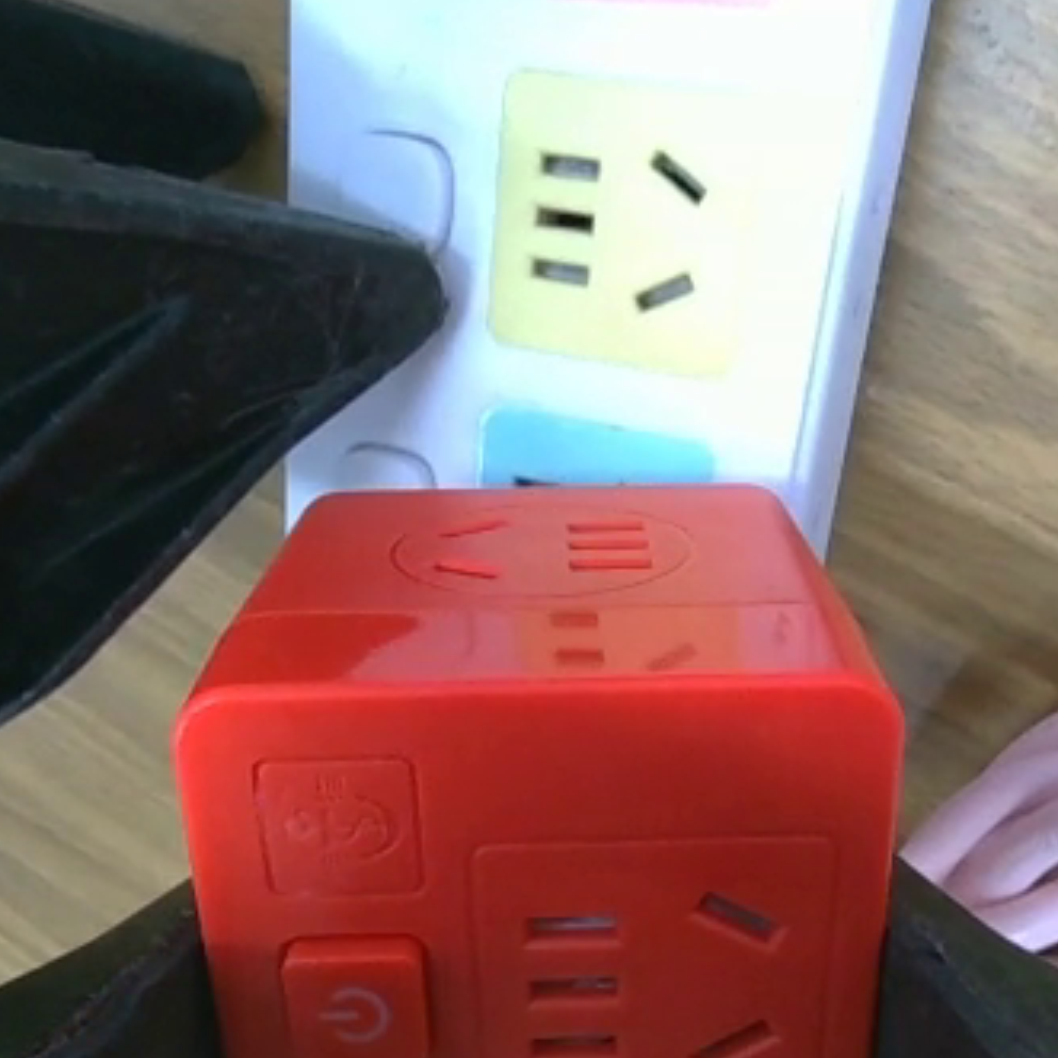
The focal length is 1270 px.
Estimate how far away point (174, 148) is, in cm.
19.4
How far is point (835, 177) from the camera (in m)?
0.147
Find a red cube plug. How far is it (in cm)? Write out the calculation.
Pixel: (538, 759)
Edge pixels: (192, 868), (888, 854)
Size in pixels = sqrt((888 - 192)^2 + (868 - 854)^2) = 696 px
True size ≈ 5.8 cm
Depth = focal length * true size / size in pixels = 1270 * 5.8 / 696 = 10.6 cm
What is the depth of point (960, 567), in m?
0.189
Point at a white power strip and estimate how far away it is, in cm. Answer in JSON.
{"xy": [637, 126], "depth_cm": 15.2}
